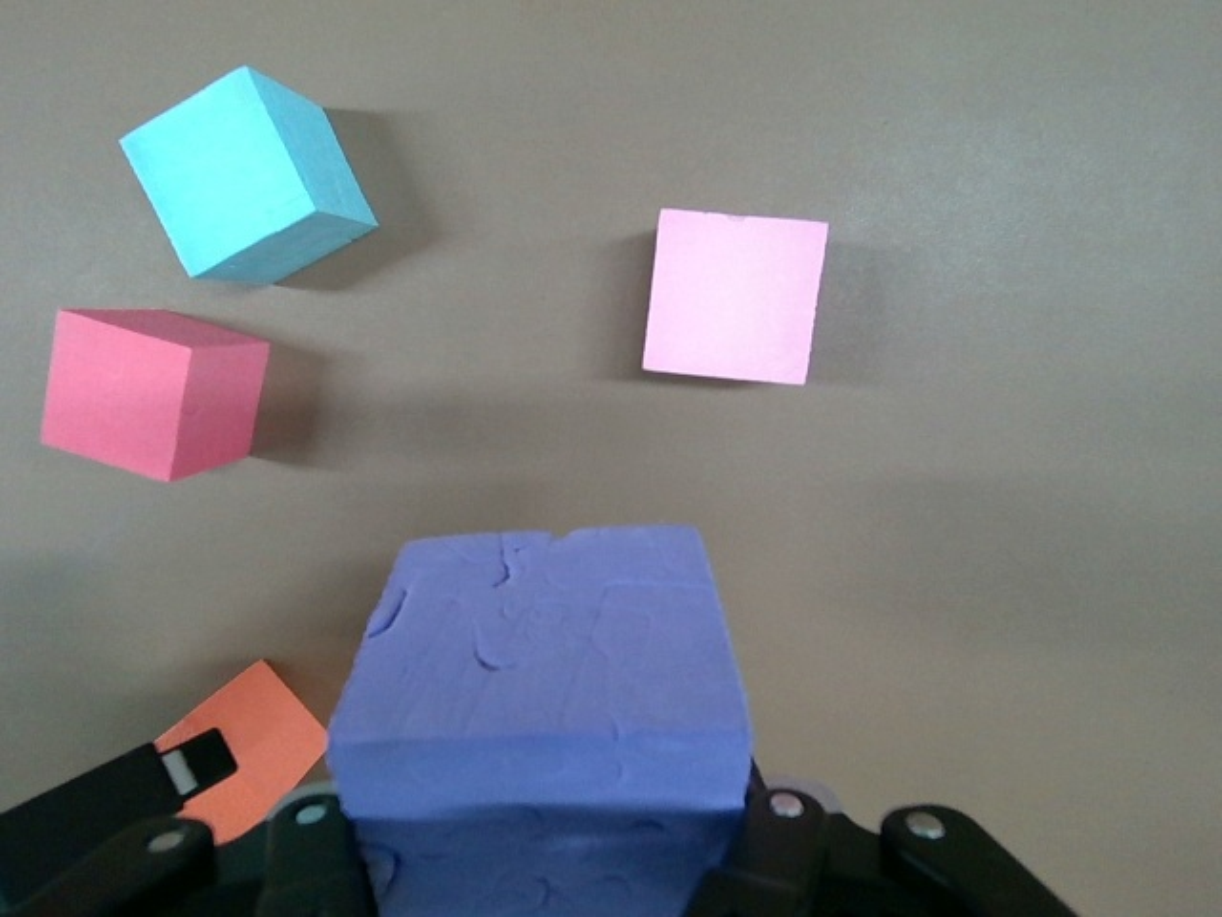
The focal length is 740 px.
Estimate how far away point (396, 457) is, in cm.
36.3
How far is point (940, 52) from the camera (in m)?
0.31
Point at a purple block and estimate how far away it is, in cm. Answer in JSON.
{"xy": [541, 749], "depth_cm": 10.3}
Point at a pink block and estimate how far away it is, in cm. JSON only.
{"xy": [736, 277], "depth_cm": 27.4}
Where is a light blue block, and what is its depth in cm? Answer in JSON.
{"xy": [249, 180], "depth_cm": 28.3}
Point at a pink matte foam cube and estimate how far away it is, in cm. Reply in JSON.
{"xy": [155, 390], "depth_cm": 30.2}
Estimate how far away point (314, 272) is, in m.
0.35
